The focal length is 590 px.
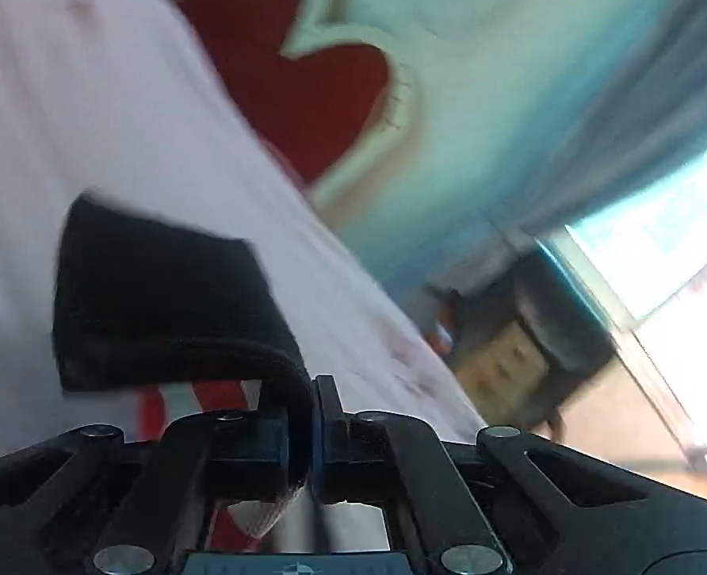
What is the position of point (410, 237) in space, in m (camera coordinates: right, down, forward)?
(0.169, -0.145, 1.743)

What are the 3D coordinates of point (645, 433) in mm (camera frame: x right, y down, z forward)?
(966, 487, 1755)

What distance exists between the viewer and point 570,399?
1.637 meters

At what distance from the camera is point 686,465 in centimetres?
172.0

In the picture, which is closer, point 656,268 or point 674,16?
point 674,16

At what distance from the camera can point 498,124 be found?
65.55 inches

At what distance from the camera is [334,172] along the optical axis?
1.704 metres

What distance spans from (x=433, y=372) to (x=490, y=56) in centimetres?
142.9

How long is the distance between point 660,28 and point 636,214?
0.568 meters

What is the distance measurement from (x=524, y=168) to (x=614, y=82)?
361mm

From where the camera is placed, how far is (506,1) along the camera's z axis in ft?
5.195

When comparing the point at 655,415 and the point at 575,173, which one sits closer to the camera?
the point at 575,173

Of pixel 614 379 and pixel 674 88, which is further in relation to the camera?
pixel 614 379

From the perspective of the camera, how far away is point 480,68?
5.375 feet

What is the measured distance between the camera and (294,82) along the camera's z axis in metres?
1.667

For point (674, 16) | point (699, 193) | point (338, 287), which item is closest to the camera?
point (338, 287)

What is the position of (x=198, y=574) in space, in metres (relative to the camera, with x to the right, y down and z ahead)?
(-0.017, 0.034, 0.062)

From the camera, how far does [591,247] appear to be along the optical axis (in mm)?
1738

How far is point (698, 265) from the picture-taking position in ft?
5.432

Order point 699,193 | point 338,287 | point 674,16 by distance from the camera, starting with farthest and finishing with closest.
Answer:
point 699,193
point 674,16
point 338,287

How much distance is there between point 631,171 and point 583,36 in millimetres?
440

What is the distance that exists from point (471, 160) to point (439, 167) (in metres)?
0.099

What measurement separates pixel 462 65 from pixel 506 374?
896 mm
